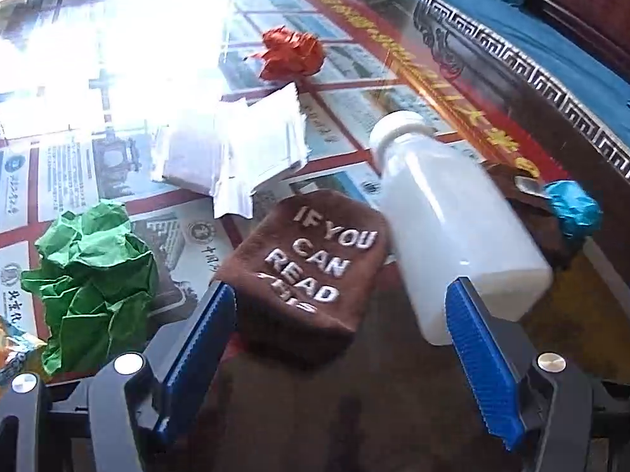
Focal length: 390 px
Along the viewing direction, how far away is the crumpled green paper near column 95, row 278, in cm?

The crumpled green paper near column 95, row 278 sits about 12 centimetres away.

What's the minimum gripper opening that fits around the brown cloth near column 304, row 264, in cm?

Probably around 6 centimetres.

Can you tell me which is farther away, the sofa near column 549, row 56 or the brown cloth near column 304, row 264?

My answer is the sofa.

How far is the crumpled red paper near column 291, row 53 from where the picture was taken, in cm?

About 27 centimetres from the camera.

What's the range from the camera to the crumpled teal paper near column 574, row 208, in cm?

Roughly 23 centimetres from the viewpoint.

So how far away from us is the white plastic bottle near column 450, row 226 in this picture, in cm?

Looks like 15 centimetres.

